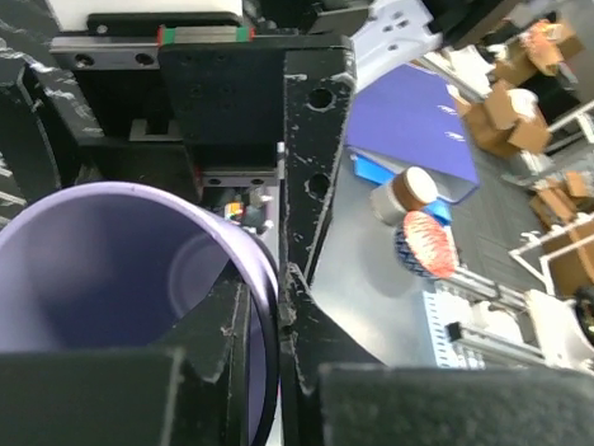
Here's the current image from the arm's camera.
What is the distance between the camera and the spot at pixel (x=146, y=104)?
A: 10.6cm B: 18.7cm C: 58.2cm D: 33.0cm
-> B
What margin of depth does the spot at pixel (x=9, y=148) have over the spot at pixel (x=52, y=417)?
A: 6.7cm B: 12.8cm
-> B
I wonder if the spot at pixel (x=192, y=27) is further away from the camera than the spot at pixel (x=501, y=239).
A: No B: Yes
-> A
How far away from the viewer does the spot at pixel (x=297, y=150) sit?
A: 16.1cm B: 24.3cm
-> A
